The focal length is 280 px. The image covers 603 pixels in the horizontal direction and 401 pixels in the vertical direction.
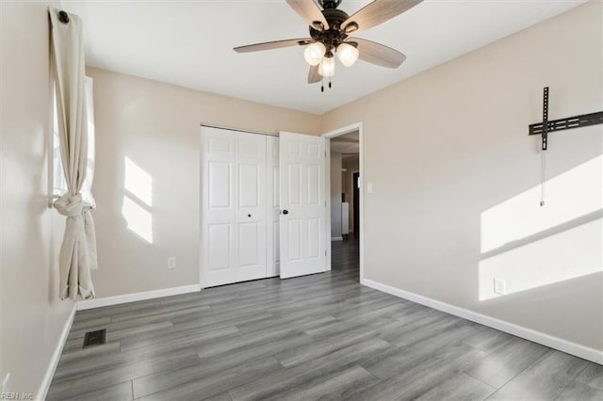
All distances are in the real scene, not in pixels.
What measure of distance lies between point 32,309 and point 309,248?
329cm

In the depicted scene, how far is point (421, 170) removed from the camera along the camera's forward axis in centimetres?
312

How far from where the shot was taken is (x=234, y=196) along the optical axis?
3896 millimetres

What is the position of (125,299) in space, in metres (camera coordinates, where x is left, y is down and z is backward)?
(1.95, 1.10, -3.12)

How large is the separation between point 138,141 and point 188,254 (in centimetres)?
147

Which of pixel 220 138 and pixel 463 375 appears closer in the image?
pixel 463 375

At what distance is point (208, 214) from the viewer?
146 inches

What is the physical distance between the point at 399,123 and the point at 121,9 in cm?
288

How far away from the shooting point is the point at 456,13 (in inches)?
84.1

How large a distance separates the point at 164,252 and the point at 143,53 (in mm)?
2161

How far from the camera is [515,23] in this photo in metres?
2.24

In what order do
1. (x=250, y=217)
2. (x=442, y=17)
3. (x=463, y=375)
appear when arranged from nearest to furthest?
(x=463, y=375) → (x=442, y=17) → (x=250, y=217)

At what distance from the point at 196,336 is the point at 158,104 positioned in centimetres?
264

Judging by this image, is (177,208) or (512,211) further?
(177,208)

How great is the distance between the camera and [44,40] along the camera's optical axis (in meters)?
1.72

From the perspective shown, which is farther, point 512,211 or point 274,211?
point 274,211

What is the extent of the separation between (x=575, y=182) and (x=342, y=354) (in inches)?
83.2

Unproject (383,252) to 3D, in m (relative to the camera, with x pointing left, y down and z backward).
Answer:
(-1.04, 0.66, -3.55)

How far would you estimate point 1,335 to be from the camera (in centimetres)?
104

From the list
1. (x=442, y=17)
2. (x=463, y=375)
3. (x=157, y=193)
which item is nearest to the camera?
(x=463, y=375)

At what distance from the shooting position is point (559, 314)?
211 centimetres

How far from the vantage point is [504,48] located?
2443 millimetres

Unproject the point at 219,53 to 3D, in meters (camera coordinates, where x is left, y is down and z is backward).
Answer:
(0.80, -1.42, -2.71)
